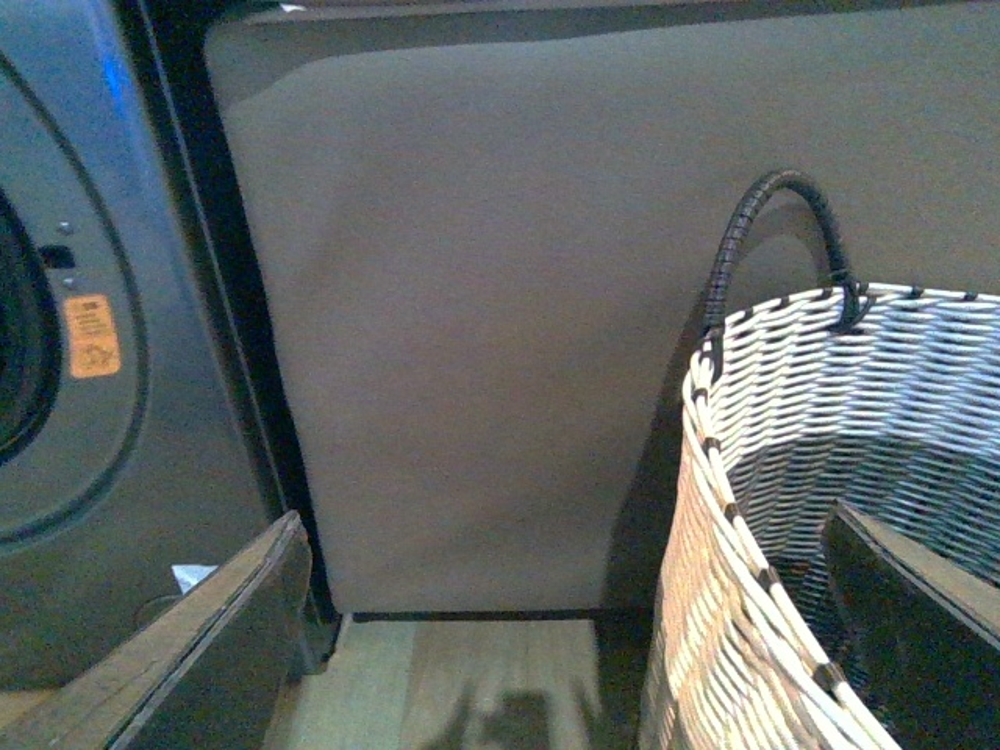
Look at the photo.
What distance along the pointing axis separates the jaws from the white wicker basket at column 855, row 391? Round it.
0.26 m
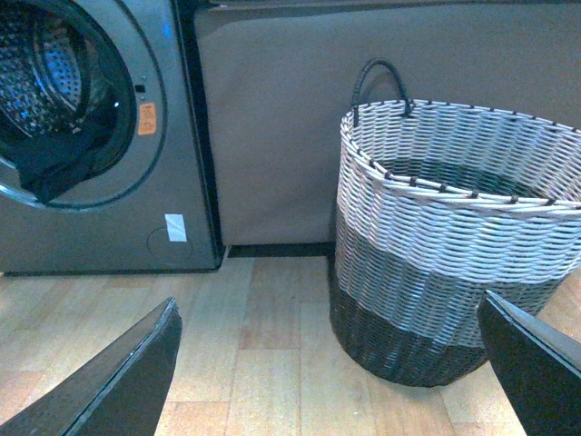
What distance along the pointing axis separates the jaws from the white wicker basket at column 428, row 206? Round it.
0.33 m
